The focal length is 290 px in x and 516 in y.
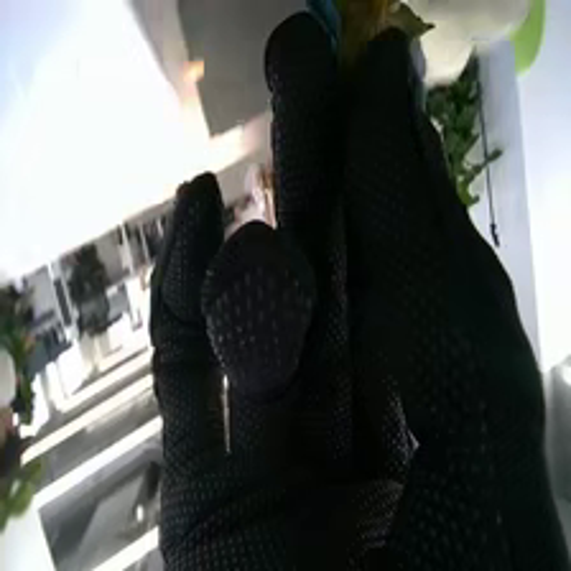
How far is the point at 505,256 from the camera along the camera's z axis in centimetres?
212.1

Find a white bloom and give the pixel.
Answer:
(444,36)
